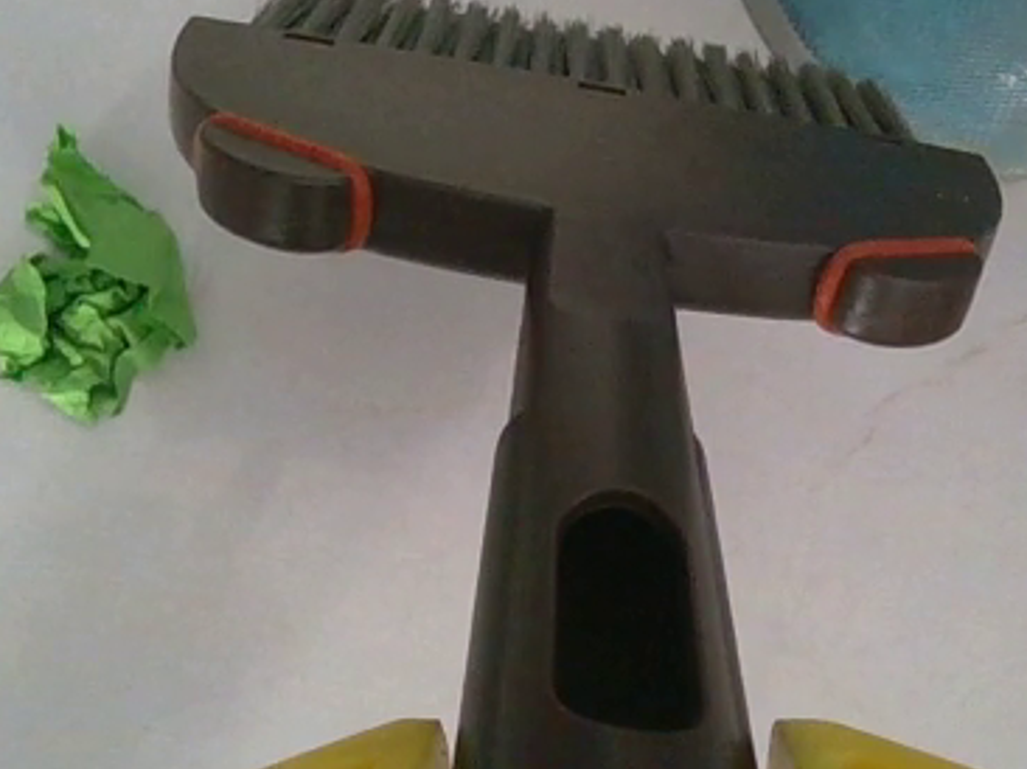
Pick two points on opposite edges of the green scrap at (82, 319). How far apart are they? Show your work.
Actual size ~ 5.6 cm
Edges: (43, 398), (139, 207)
Apparent size = sqrt((139 - 43)**2 + (398 - 207)**2) = 214 px
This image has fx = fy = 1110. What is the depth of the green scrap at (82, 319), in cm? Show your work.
Depth = focal length * actual size / apparent size = 1110 * 5.6 / 214 = 29.0 cm
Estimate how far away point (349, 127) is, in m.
0.17
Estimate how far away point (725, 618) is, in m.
0.10
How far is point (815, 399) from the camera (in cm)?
39.6
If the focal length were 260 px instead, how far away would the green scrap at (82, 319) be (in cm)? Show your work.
Depth = focal length * actual size / apparent size = 260 * 5.6 / 214 = 6.8 cm
